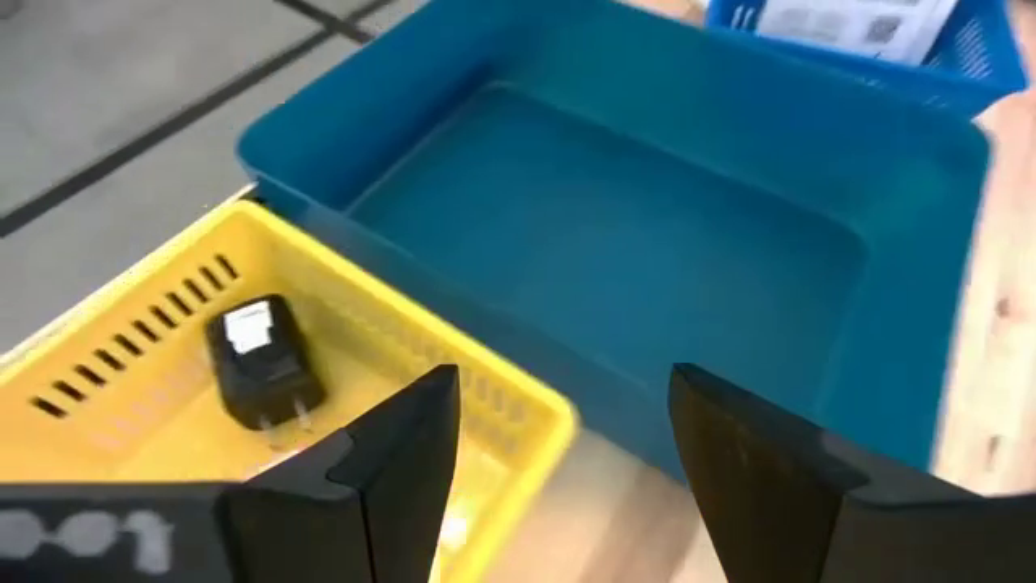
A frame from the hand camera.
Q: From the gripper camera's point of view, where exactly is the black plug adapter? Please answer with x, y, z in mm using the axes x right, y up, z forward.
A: -93, -24, 185
